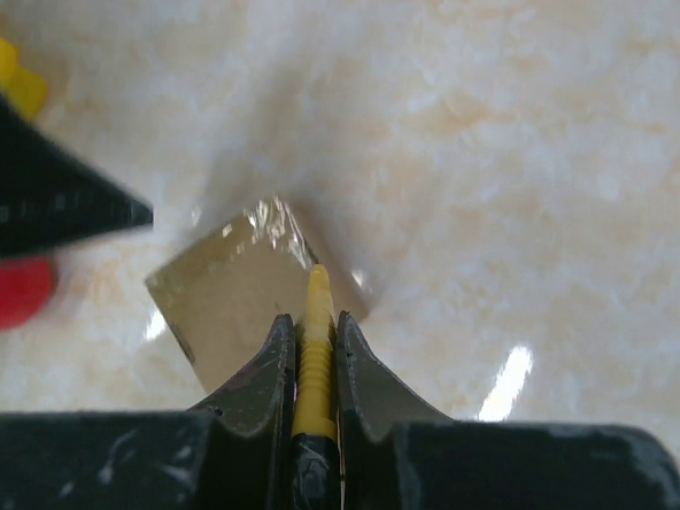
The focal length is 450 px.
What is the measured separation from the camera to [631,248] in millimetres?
314

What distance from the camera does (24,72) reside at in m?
0.359

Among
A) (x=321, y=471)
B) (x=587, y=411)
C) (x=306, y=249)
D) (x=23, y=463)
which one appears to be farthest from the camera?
(x=587, y=411)

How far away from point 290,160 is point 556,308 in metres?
0.225

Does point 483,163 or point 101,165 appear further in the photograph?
point 101,165

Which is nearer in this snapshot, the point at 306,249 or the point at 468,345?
the point at 306,249

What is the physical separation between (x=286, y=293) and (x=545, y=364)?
0.190 metres

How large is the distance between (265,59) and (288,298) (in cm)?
19.8

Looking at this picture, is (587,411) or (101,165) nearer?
(587,411)

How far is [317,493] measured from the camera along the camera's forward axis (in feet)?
0.268

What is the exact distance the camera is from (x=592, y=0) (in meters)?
0.325

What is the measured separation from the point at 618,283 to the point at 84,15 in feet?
1.567

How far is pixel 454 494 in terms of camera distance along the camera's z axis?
3.1 centimetres

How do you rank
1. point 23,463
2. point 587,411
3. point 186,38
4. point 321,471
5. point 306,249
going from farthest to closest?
point 186,38 > point 587,411 > point 306,249 > point 321,471 > point 23,463

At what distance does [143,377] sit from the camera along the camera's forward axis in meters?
0.363

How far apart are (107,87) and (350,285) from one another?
0.872 ft

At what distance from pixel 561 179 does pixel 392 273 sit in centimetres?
13.8

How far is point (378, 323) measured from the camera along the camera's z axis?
0.337m

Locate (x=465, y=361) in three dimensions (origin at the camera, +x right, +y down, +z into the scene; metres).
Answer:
(0.091, 0.077, 0.327)

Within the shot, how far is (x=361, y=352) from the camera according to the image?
109 millimetres

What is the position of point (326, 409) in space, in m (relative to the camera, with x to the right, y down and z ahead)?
(-0.003, 0.034, 0.097)

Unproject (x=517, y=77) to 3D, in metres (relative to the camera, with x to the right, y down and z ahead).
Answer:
(0.129, -0.129, 0.330)

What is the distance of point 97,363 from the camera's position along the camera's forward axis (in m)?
0.370
